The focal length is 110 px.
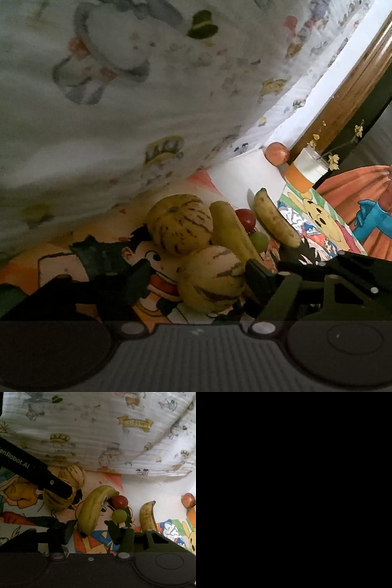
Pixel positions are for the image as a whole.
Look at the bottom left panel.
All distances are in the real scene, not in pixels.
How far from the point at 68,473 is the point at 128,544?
5.98 inches

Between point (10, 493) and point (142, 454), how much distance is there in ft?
0.930

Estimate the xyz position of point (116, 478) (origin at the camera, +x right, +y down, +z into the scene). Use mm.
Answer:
(48, -29, 286)

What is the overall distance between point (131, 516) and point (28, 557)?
0.214 metres

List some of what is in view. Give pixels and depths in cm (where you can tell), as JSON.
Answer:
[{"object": "red fruit", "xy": [120, 502], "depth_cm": 21.3}, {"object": "small spotted banana", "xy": [147, 515], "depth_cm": 21.0}, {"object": "large banana", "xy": [94, 508], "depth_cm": 16.9}, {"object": "reddish fruit", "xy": [188, 500]}, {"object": "green fruit", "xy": [119, 515], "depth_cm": 19.5}, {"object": "printed white pillow", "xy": [105, 437], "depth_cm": 19.2}]

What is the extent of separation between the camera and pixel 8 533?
111mm

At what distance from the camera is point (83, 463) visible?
231 mm

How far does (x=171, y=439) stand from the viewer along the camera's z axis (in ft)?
0.706

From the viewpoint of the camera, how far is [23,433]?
15.7cm

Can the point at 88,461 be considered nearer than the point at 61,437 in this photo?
No

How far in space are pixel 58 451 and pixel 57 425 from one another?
0.174ft

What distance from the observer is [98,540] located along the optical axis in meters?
0.163

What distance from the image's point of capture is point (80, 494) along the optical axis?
223 millimetres

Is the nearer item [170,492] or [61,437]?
[61,437]

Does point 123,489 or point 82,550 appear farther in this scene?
point 123,489

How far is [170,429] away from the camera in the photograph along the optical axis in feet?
0.623

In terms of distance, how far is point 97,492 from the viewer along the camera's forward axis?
0.648ft

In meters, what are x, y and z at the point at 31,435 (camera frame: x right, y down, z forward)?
(-0.118, -0.102, 0.163)
